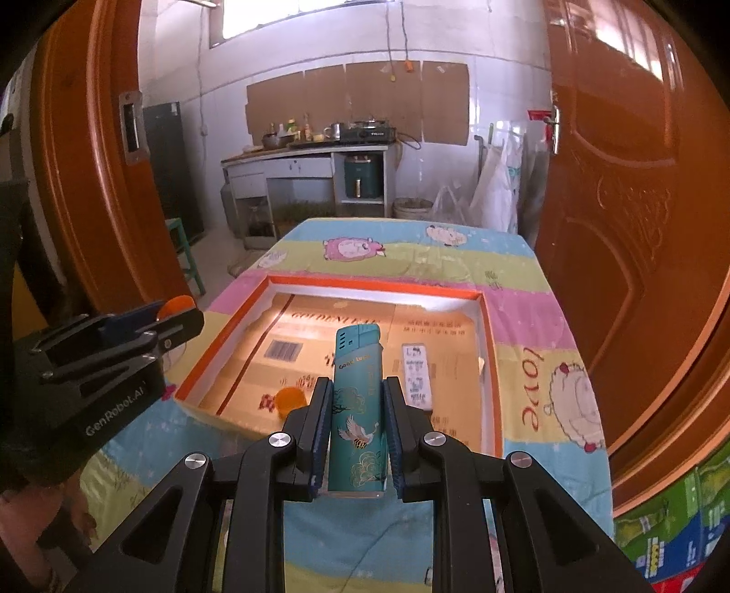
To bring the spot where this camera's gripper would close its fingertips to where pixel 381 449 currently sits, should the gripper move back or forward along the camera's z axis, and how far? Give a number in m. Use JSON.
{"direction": "back", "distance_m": 0.026}

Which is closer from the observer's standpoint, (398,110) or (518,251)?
(518,251)

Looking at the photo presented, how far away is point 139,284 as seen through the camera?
27.8 centimetres

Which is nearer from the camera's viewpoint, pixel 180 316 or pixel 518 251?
pixel 180 316

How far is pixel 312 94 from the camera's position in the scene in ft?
5.533

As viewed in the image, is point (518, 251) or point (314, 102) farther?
point (314, 102)

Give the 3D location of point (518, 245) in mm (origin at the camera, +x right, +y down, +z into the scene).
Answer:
(340, -145, 527)

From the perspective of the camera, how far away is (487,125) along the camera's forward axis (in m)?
1.539

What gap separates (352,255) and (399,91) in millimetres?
1841

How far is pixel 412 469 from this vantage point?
7.2 cm

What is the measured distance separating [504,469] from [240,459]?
0.079 m

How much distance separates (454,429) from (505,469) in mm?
177

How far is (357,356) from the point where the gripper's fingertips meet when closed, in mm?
16

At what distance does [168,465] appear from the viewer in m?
0.195

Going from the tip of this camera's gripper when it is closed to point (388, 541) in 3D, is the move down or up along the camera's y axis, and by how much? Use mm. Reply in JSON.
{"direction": "down", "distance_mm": 130}

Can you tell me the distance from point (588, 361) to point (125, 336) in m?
0.859

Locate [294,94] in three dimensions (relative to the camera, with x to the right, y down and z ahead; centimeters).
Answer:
(-51.7, -173.3, 170.5)

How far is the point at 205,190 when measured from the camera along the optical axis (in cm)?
239.9

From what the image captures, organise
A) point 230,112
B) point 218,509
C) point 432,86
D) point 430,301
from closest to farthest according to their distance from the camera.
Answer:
1. point 218,509
2. point 430,301
3. point 432,86
4. point 230,112

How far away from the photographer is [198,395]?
25.7 centimetres

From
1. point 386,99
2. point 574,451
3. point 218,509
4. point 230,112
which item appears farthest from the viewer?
point 230,112

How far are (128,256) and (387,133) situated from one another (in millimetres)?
1537

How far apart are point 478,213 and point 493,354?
53.06 inches

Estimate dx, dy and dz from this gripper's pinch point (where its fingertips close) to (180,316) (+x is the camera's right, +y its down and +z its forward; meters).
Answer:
(-0.109, -0.034, 0.016)

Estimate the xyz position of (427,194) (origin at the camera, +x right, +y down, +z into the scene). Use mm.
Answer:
(507, -884, 1941)

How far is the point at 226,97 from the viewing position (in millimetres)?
1779

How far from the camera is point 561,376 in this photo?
0.256 meters
